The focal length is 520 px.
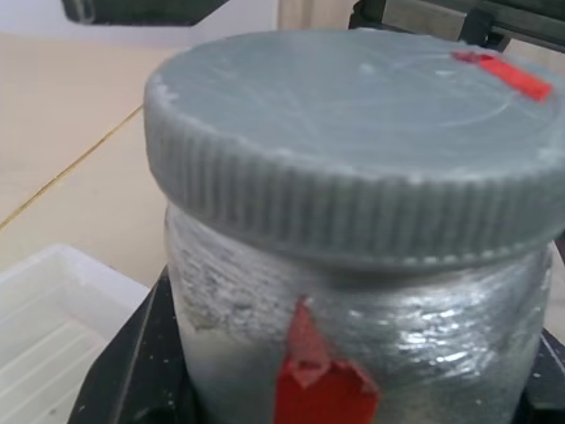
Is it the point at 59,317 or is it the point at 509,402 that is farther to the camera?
the point at 59,317

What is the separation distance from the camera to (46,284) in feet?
0.874

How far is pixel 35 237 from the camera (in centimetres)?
31.6

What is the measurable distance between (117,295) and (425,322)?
0.223 meters

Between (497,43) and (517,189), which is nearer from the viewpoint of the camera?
(517,189)

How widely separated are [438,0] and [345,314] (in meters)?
0.082

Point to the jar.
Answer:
(355, 347)

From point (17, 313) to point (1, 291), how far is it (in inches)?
0.63

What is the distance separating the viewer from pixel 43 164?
399 millimetres

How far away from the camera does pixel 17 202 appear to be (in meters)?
0.350

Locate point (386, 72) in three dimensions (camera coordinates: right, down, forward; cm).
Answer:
(1.2, -1.7, 6.2)

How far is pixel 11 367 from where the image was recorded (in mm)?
228

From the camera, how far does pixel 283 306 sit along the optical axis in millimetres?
54

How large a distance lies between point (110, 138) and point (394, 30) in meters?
0.369

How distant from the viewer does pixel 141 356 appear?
0.065 m

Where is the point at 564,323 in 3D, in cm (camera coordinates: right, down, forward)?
(14.8, 5.9, 27.0)

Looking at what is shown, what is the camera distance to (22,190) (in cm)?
36.4

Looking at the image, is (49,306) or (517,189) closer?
(517,189)
